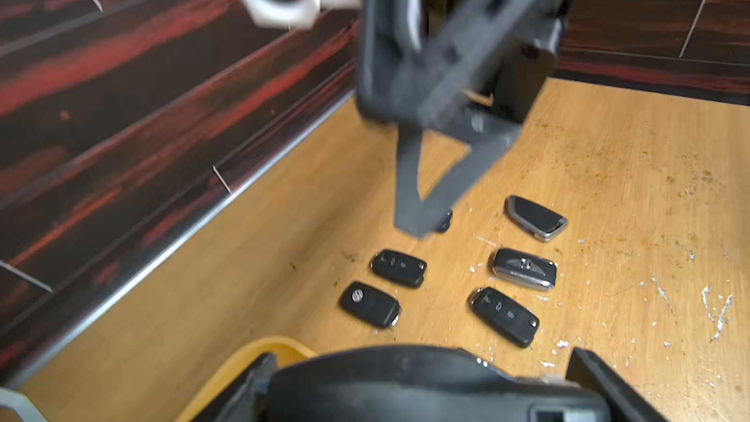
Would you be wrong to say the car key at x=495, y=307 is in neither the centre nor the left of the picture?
No.
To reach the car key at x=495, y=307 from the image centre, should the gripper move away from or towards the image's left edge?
Away from.
